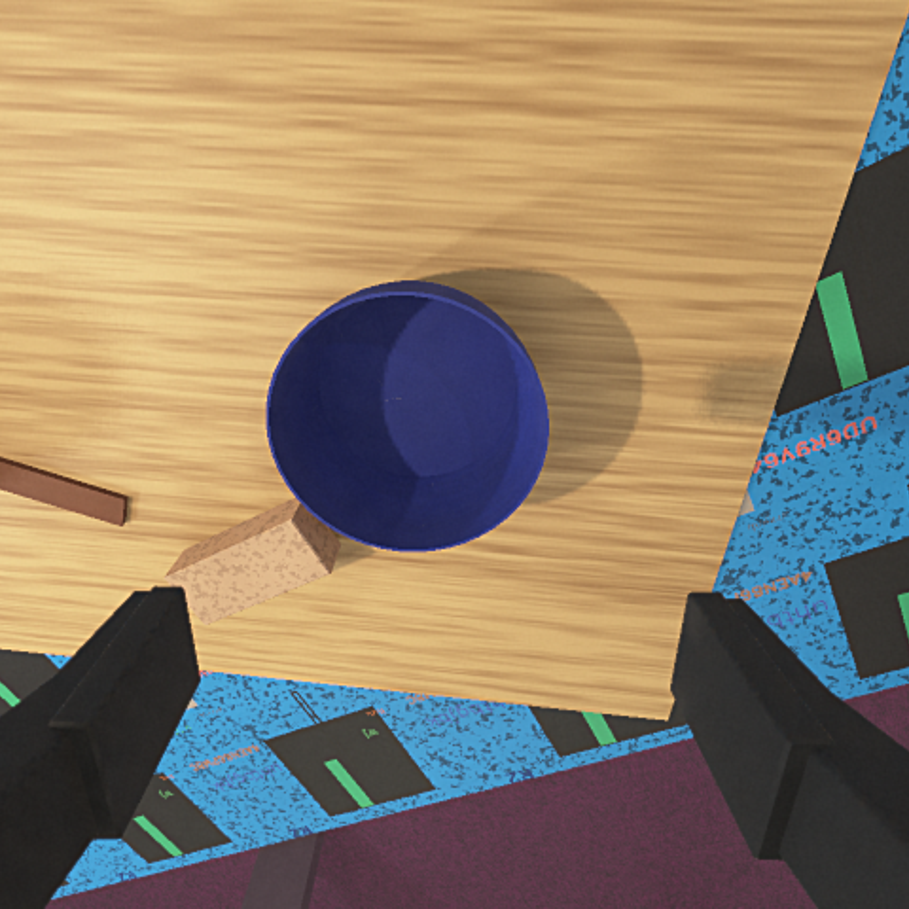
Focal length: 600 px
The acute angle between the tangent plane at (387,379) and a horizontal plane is 0 deg.
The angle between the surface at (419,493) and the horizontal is 74 deg.
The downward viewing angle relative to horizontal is 64 deg.
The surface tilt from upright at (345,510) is 3 deg.
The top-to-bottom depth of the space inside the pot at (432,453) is 2 inches.
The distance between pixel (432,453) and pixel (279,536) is 3 inches.
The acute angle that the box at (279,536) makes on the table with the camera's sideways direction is 27 deg.
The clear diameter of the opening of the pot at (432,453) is 4 inches.
